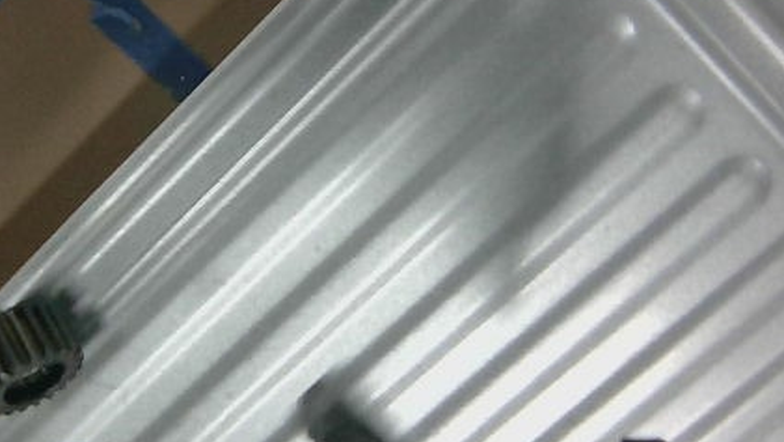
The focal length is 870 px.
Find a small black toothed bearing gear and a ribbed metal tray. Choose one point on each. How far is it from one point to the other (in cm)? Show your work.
Small black toothed bearing gear: pixel (23, 355), depth: about 16.7 cm
Ribbed metal tray: pixel (527, 179), depth: about 17.3 cm
Difference in the image plane: about 10.4 cm
Depth difference = 17.3 - 16.7 = 0.6 cm
Distance = sqrt(difference in the image plane^2 + depth difference^2) = sqrt(10.4^2 + 0.6^2) = 10.4 cm
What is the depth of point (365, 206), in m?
0.17
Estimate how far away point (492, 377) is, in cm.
18.1
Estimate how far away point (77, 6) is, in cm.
17.0
